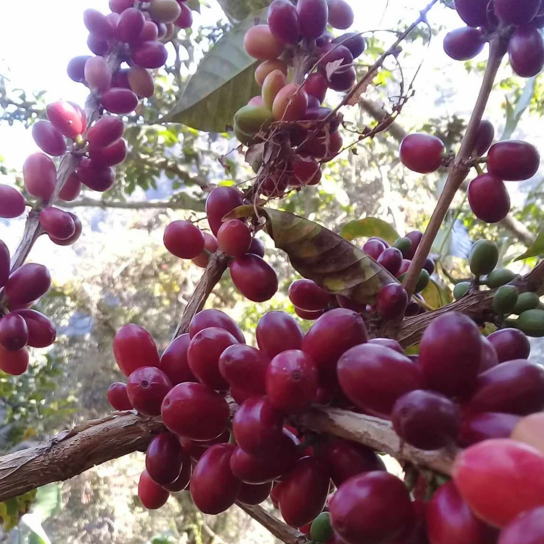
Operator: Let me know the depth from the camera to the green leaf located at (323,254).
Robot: It's 216 millimeters away.
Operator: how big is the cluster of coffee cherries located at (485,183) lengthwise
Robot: Approximately 39 millimeters.
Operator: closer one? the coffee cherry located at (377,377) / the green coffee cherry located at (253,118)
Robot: The coffee cherry is closest.
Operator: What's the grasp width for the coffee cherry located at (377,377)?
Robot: Roughly 13 millimeters.
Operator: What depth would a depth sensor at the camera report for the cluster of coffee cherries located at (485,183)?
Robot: Roughly 220 millimeters.
